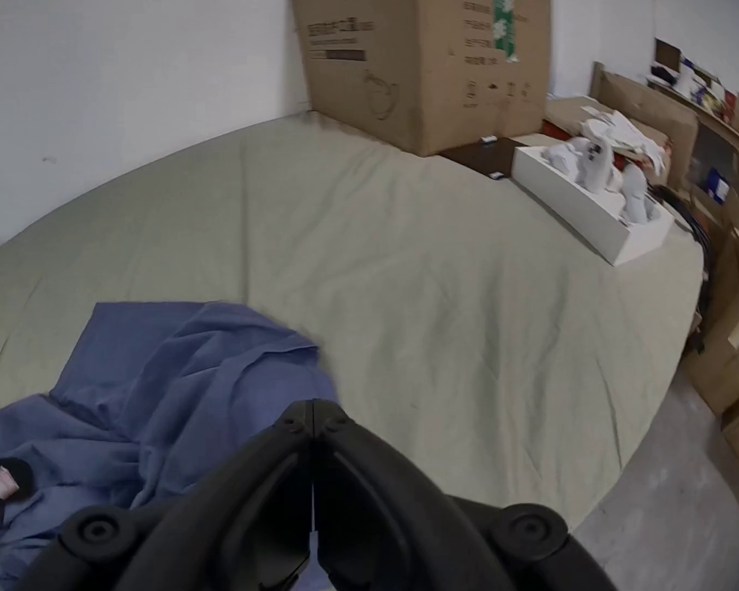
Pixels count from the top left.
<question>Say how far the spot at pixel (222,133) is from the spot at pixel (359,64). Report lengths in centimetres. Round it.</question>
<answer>About 52 cm, straight-line.</answer>
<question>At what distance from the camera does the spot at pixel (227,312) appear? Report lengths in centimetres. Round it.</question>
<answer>31 cm.</answer>
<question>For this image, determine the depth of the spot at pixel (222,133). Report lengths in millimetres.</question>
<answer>Maybe 855 mm.</answer>
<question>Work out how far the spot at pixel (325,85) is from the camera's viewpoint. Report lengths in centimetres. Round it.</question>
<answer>Looks like 81 cm.</answer>
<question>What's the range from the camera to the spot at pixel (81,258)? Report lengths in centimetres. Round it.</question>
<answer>It's roughly 42 cm from the lens.</answer>
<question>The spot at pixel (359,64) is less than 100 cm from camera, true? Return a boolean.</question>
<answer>True</answer>
